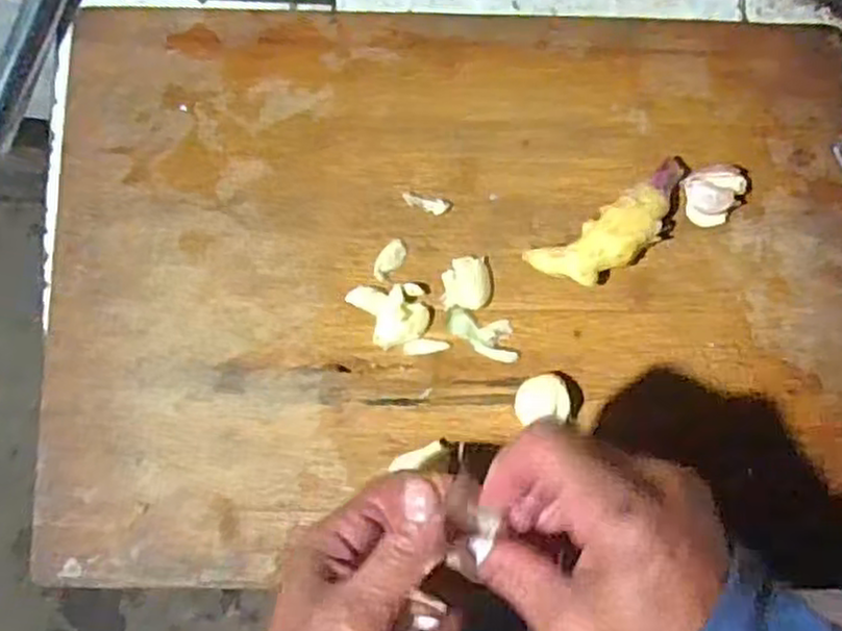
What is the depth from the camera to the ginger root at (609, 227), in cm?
42.1
